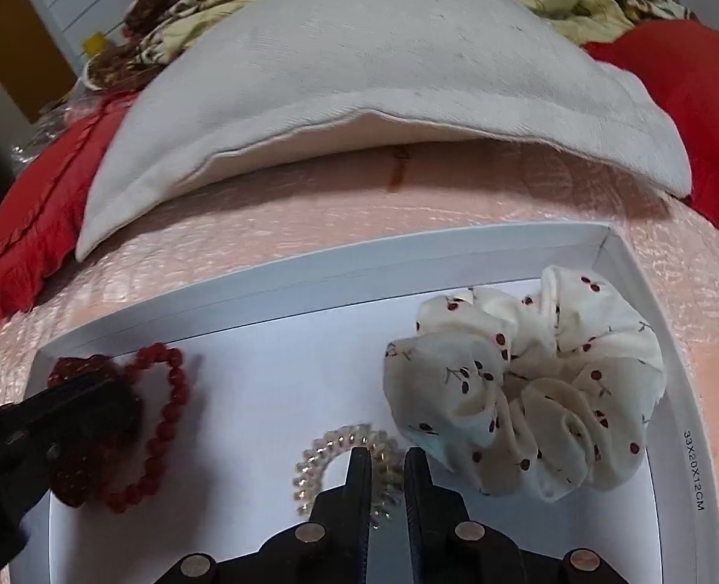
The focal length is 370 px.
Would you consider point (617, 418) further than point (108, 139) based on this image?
No

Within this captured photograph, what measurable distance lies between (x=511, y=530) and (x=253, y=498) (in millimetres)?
100

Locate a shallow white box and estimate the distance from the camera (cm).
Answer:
[315, 274], 15.7 cm

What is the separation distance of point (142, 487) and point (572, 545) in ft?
0.608

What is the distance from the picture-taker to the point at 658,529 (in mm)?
82

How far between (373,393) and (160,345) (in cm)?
11.9

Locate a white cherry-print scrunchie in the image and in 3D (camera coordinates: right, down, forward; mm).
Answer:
(528, 384), at (51, 26, 102)

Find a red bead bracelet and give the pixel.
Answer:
(158,426)

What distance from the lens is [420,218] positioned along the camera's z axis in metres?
0.193

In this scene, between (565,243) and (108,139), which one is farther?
(108,139)

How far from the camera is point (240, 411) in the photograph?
152 millimetres

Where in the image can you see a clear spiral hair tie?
(337, 450)

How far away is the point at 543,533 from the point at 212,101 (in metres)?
0.261

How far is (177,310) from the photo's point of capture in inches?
6.70

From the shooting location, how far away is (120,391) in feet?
0.344

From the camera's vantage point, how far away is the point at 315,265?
0.154 meters

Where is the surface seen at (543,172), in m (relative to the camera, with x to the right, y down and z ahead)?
(0.106, -0.076, 0.195)

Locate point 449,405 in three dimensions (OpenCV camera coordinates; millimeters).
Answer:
(25, 31, 96)

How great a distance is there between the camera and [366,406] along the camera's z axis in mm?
139

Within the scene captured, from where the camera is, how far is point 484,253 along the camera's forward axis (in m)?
0.145

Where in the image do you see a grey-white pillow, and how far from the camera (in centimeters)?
[376, 70], 15.2 centimeters

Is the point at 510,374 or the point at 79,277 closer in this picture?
the point at 510,374
